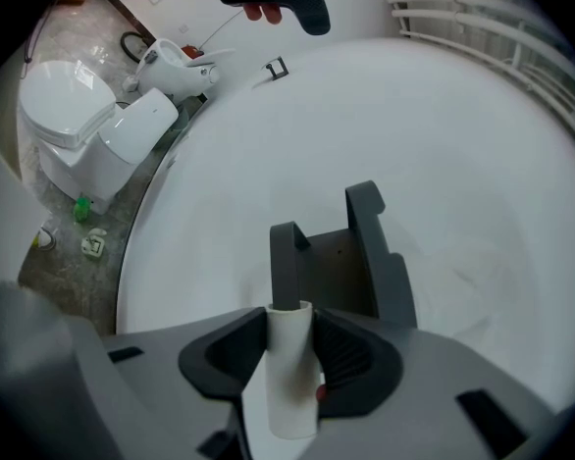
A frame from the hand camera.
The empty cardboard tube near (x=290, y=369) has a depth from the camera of 8.3 cm.
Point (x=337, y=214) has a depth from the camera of 18.7 cm.
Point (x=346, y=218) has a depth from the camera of 18.0 cm.
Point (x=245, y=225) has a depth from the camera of 24.6 cm.
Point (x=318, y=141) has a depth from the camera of 25.7 cm.
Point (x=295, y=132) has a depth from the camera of 29.6 cm.
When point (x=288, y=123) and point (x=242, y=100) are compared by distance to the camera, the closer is point (x=288, y=123).
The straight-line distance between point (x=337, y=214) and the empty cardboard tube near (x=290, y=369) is 17.2 cm.
